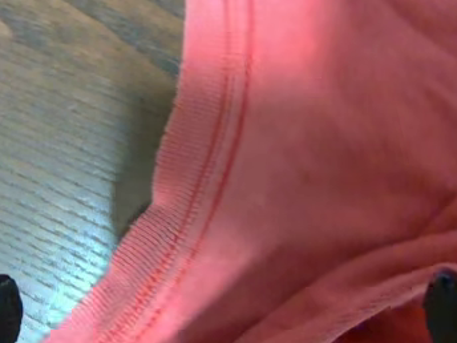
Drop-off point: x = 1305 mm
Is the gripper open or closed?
open
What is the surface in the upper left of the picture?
a wood-grain surface
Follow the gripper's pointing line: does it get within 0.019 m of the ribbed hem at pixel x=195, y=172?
Yep
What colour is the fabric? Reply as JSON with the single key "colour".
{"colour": "red"}
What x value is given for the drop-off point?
The drop-off point's x value is 1305 mm.
